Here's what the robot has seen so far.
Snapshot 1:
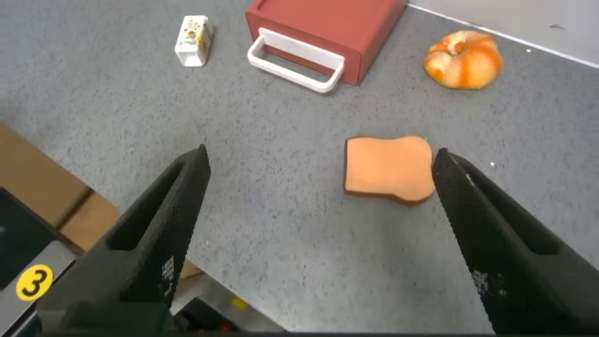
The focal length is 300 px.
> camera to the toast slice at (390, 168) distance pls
16.0 in
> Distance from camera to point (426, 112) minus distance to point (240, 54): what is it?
-3.1 in
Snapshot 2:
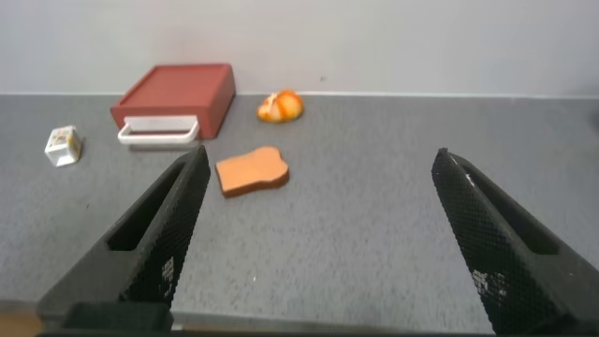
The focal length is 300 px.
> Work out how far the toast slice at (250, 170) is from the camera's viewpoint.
20.5 in
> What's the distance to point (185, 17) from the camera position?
26.8 in
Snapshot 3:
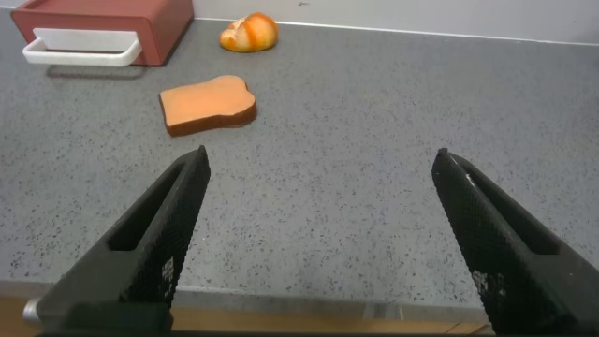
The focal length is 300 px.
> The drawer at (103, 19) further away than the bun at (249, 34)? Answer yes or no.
no
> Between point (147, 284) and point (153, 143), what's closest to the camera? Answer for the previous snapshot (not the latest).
point (147, 284)
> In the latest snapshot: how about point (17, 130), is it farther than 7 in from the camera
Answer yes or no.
yes
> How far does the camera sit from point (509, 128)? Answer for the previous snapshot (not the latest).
24.7 in
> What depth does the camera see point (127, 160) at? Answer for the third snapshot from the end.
18.7 in
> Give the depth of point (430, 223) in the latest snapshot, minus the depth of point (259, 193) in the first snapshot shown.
-4.9 in
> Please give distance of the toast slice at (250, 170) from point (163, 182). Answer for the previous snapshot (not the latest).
16.9 in
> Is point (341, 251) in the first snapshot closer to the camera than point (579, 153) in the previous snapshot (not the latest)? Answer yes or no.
yes
